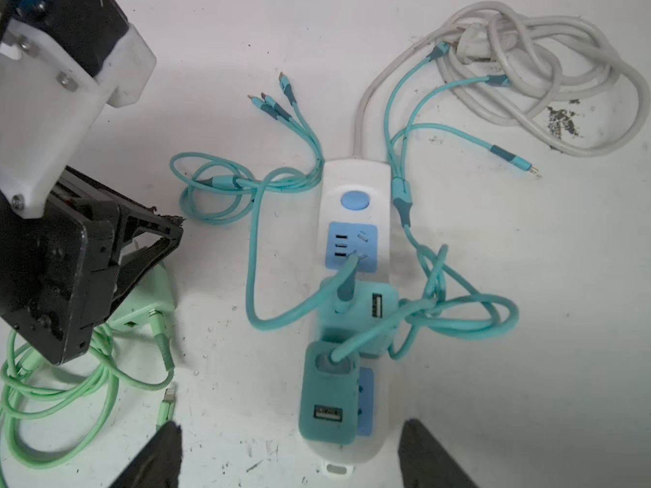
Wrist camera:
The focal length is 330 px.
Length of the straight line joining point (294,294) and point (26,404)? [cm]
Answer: 20.1 cm.
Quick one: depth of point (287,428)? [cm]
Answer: 20.8 cm.
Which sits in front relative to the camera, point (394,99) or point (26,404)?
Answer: Point (26,404).
